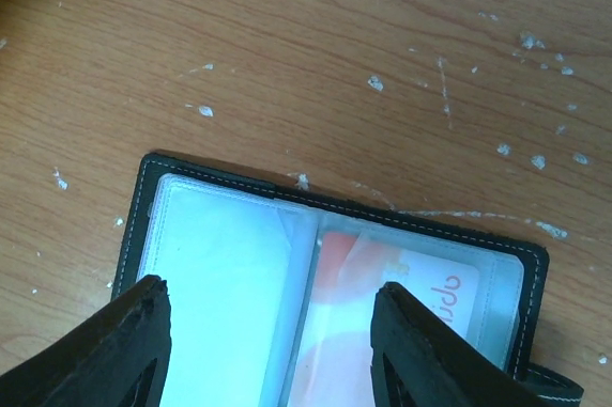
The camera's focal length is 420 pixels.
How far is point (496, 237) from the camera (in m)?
0.149
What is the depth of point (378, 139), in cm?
15.9
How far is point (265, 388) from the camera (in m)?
0.153
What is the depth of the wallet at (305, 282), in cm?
16.0
